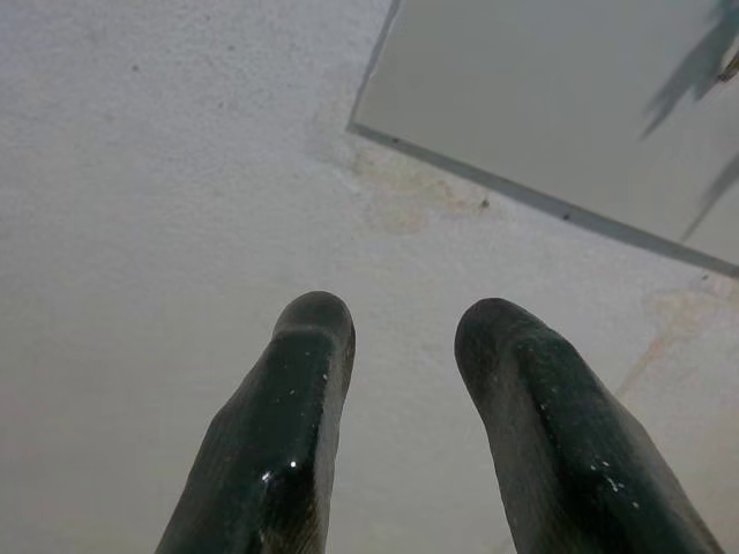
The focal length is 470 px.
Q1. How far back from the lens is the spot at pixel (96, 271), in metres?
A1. 0.283m

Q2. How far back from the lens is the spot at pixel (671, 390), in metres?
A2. 0.366m

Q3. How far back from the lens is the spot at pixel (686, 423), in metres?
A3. 0.387m

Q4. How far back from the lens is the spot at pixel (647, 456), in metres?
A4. 0.059m

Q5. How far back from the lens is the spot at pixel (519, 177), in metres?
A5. 0.266m

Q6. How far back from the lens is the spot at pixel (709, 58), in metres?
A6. 0.238m

